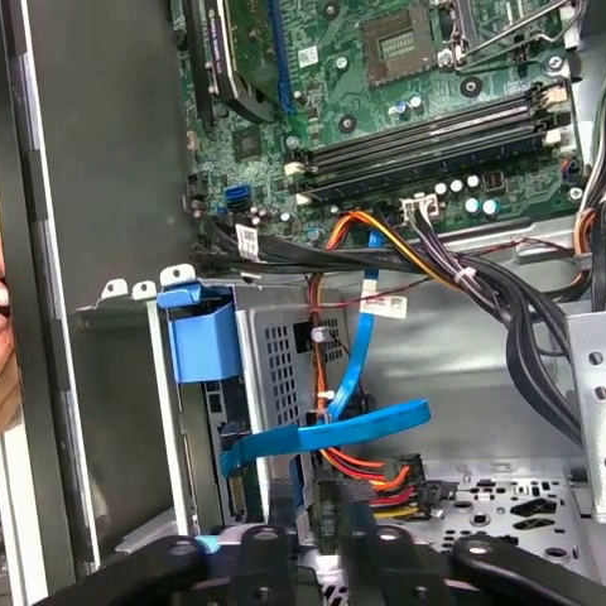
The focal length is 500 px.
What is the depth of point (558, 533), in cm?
22.4
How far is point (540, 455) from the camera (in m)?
0.295
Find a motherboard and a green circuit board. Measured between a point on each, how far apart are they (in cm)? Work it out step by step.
Motherboard: at (393, 107), depth ≈ 30.7 cm
Green circuit board: at (354, 68), depth ≈ 31.7 cm
Difference in the image plane ≈ 3.7 cm
Depth difference = 31.7 − 30.7 = 1.0 cm
Distance = √(difference in the image plane² + depth difference²) = √(3.7² + 1.0²) = 3.8 cm
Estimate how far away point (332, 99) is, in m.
0.324
